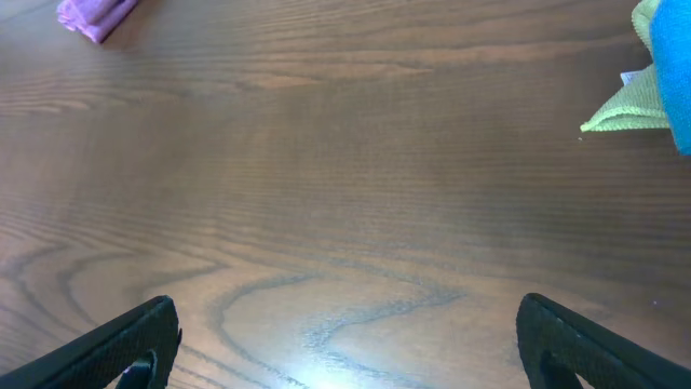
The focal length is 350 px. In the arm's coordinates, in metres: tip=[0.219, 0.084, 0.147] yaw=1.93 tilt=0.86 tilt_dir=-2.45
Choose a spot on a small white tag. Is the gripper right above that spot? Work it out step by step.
Small white tag: pixel (627, 76)
Spot straight below the gripper: (427, 325)
Error right in the image ≈ 0.149 m
Error up in the image ≈ 0.160 m
Image right, in the arm's axes = (cos(yaw), sin(yaw)) = (cos(1.93), sin(1.93)) = (-0.352, 0.936)
Image up, in the arm's axes = (-sin(yaw), cos(yaw)) = (-0.936, -0.352)
Move = error right · image right + error up · image up = 0.149 · (-0.352, 0.936) + 0.160 · (-0.936, -0.352) = (-0.202, 0.083) m
New position = tip + move = (0.219, 0.084) + (-0.202, 0.083) = (0.017, 0.167) m
Distance to move = √((-0.202)² + 0.083²) = 0.218 m
Lined up (within 0.02 m)? 0.218 ≥ 0.02, so no
